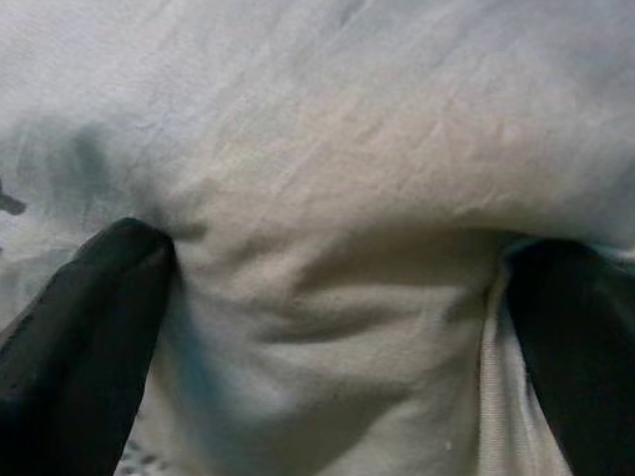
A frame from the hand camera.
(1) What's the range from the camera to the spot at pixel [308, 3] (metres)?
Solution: 0.083 m.
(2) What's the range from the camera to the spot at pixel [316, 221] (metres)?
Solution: 0.074 m.
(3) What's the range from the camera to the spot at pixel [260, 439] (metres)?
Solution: 0.098 m.
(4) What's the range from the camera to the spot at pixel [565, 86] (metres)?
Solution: 0.077 m.
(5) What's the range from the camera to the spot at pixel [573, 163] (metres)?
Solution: 0.074 m.
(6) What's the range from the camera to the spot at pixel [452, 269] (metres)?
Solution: 0.084 m.
